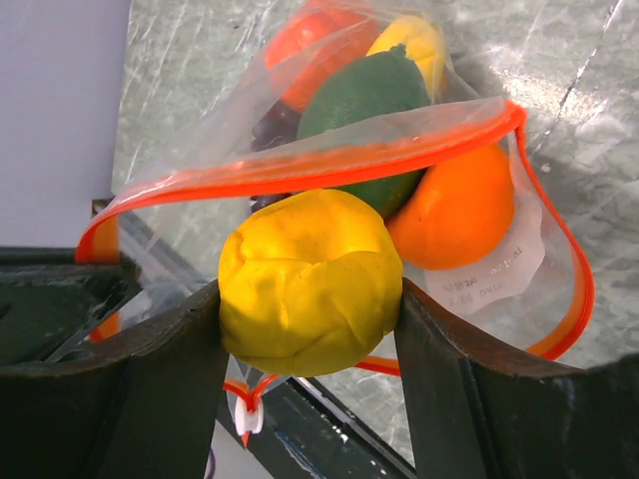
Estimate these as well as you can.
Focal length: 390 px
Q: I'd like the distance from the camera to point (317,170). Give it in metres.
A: Approx. 0.107 metres.
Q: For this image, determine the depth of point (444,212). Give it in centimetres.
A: Approx. 18.2 centimetres.
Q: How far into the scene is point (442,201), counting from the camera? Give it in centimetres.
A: Approx. 18.1 centimetres.
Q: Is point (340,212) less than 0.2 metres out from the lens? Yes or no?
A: Yes.
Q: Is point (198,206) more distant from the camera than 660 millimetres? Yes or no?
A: No.
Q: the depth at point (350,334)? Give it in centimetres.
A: Approx. 11.5 centimetres.
